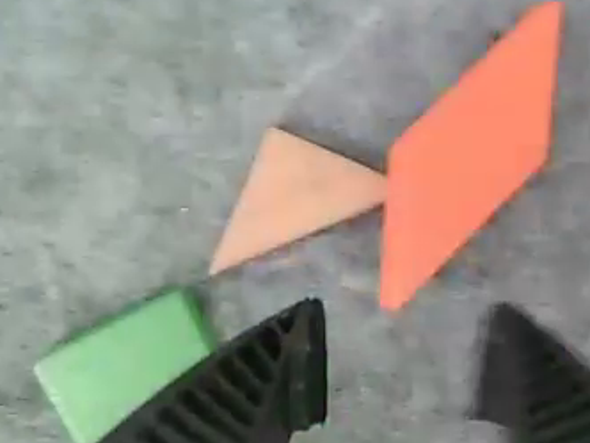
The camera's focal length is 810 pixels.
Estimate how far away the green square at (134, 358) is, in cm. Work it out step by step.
Physical size ≈ 3.7 cm
Opposite edges: (54, 407), (204, 316)
Apparent size = √((204 − 54)² + (407 − 316)²) = 175 px
Depth = focal length × physical size / apparent size = 810 × 3.7 / 175 = 17.1 cm
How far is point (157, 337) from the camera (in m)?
0.175
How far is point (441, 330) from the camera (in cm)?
19.1
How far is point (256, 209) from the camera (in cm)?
18.0
